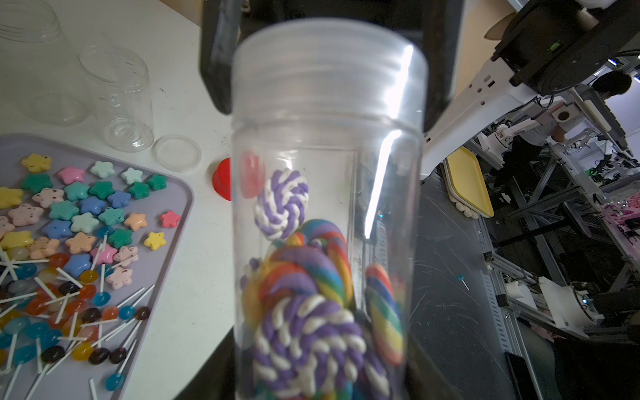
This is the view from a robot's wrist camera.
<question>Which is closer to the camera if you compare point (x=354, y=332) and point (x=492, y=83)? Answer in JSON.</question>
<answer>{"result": "point (x=354, y=332)"}</answer>
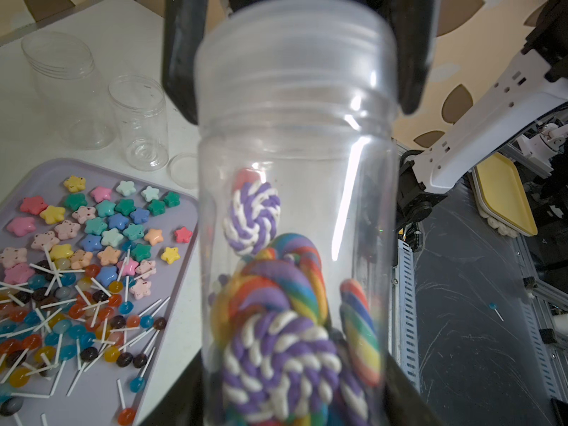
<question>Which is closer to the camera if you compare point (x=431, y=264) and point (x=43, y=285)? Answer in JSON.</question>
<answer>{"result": "point (x=43, y=285)"}</answer>
